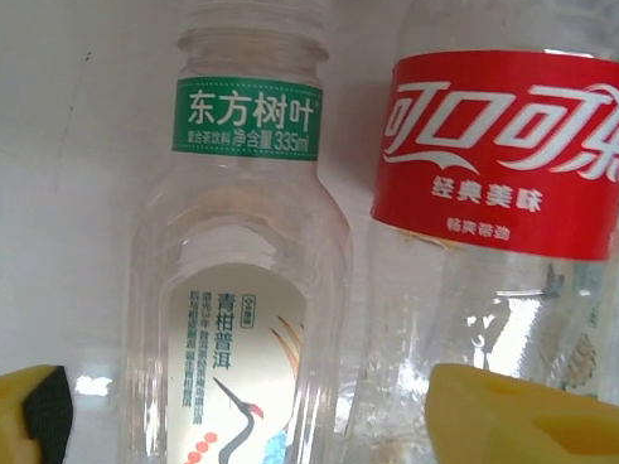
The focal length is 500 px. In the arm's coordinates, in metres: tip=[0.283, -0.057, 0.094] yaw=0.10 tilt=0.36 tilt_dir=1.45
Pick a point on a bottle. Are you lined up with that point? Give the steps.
Bottle: at (511, 129)
Going straight down, the gripper lands at: (239, 349)
Offset right in the picture ≈ 0.063 m
Offset up in the picture ≈ 0.049 m
Picture right, in the arm's axes = (cos(yaw), sin(yaw)) = (cos(0.10), sin(0.10)) = (0.995, 0.100)
Picture up, in the arm's axes = (-sin(yaw), cos(yaw)) = (-0.100, 0.995)
Move = offset right × picture right + offset up × picture up = 0.063 × (0.995, 0.100) + 0.049 × (-0.100, 0.995) = (0.058, 0.055) m
New position = tip + move = (0.283, -0.057) + (0.058, 0.055) = (0.341, -0.002) m
Distance to move = √(0.058² + 0.055²) = 0.080 m
Lined up (within 0.02 m)? 0.080 ≥ 0.02, so no
